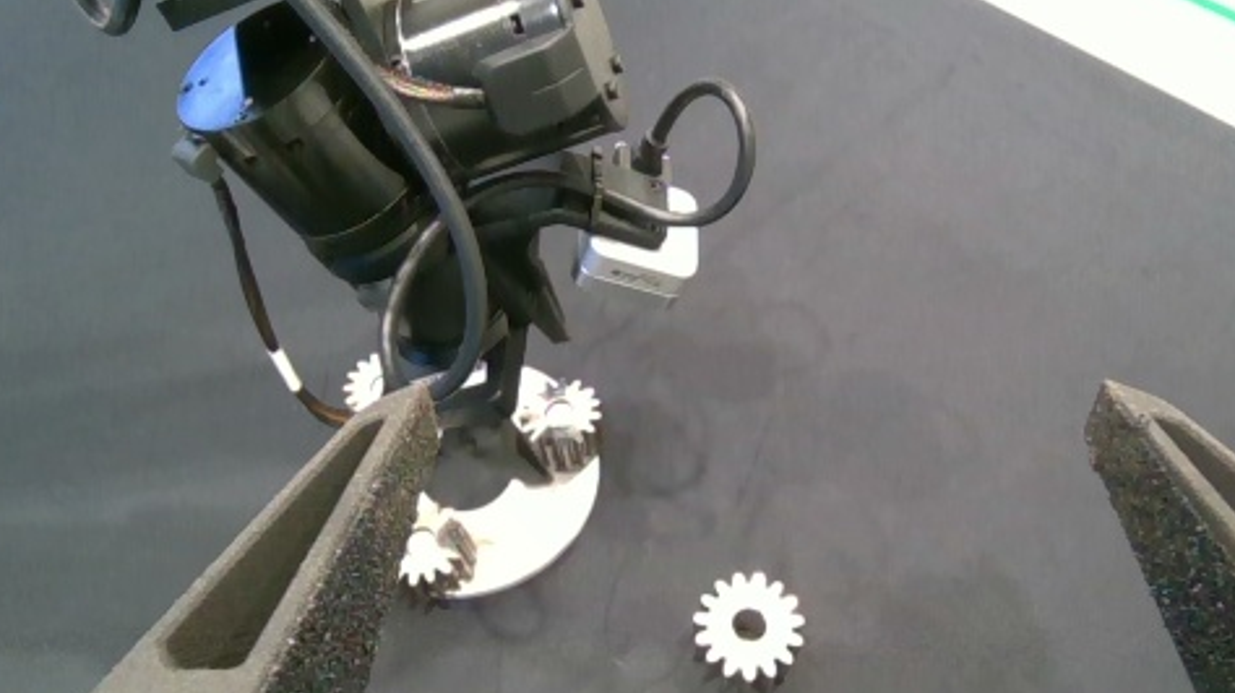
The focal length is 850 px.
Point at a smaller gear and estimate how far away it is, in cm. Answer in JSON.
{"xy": [558, 412], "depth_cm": 44.2}
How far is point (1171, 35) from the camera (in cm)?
64.6
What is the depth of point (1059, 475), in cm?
45.3
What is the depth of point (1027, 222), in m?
0.540
